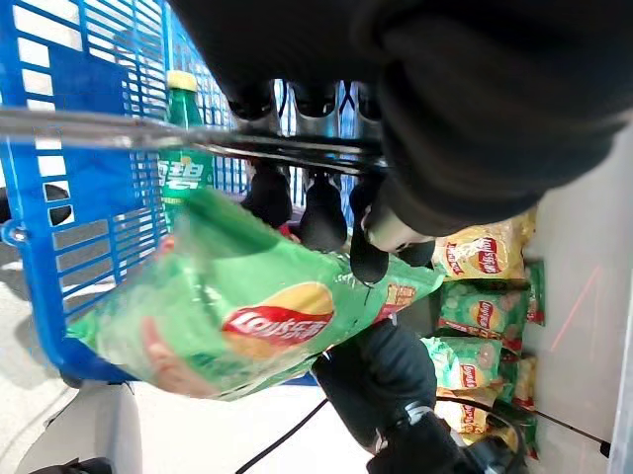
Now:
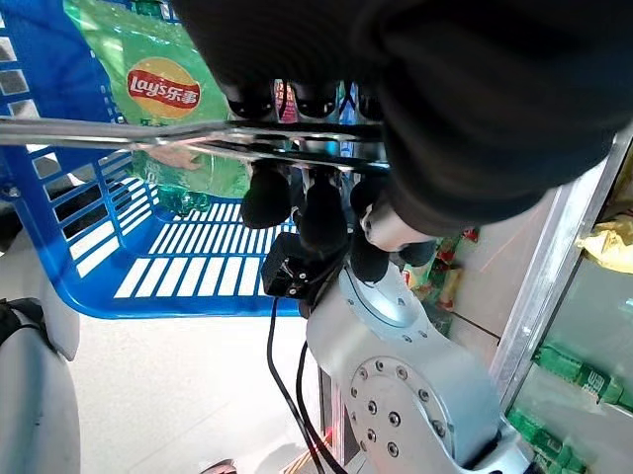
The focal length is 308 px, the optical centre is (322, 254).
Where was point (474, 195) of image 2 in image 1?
on the gripper
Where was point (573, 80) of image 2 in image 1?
on the gripper
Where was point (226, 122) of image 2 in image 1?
moved
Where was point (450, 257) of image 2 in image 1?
[518, 346]
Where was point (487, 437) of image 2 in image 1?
out of view
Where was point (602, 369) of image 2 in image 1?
out of view
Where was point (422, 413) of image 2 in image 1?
out of view
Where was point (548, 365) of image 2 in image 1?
out of view
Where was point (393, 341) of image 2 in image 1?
out of view
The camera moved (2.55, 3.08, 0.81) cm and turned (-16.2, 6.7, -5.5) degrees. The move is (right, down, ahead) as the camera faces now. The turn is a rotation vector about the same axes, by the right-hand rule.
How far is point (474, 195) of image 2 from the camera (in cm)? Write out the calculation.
In image 1: it moves with the camera, so can't triangulate
Estimated depth ≈ 6.2 cm
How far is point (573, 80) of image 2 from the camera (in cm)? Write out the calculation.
In image 1: it moves with the camera, so can't triangulate
Estimated depth ≈ 4.3 cm
